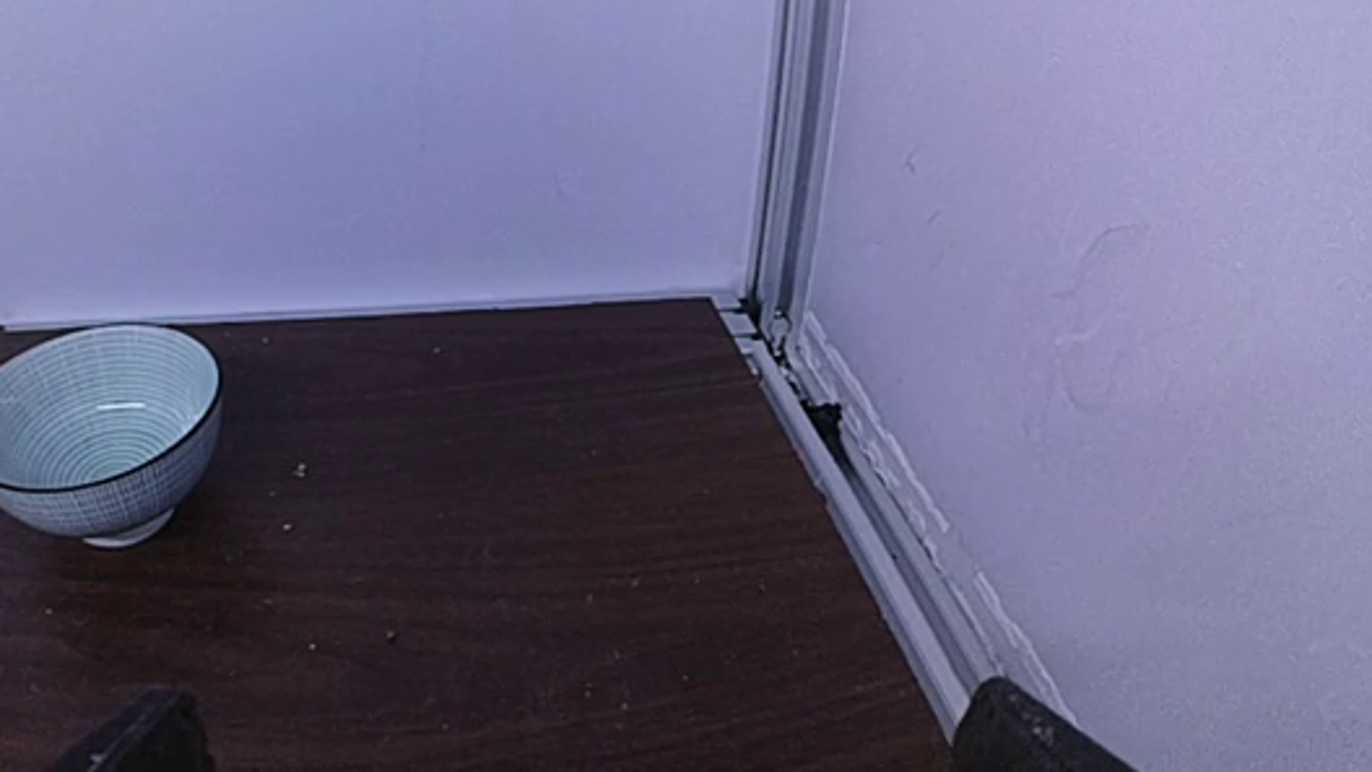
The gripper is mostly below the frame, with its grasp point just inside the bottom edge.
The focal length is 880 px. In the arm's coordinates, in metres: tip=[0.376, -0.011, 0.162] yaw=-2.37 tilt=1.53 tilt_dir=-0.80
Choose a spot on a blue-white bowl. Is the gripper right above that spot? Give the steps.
Blue-white bowl: at (87, 432)
Spot straight below the gripper: below the image
Gap right in the image ~ -0.207 m
Gap up in the image ~ 0.213 m
Image right, in the arm's axes = (cos(yaw), sin(yaw)) = (cos(-2.37), sin(-2.37)) = (-0.717, -0.697)
Image up, in the arm's axes = (-sin(yaw), cos(yaw)) = (0.697, -0.717)
Move = gap right * image right + gap up * image up = -0.207 * (-0.717, -0.697) + 0.213 * (0.697, -0.717) = (0.297, -0.008) m
Target = tip + move = (0.376, -0.011) + (0.297, -0.008) = (0.673, -0.019) m
Length of the move = sqrt(0.297**2 + (-0.008)**2) = 0.297 m
Lined up (within 0.02 m)? 0.297 >= 0.02, so no
